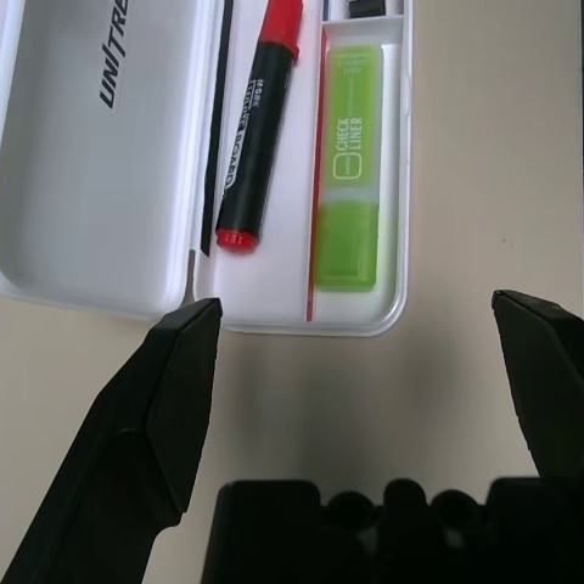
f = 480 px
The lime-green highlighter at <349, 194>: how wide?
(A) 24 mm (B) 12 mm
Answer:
A
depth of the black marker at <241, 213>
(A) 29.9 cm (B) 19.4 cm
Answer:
B
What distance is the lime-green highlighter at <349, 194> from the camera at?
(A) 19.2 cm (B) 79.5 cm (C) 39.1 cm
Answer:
A
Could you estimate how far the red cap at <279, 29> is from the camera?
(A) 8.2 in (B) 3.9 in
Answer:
A
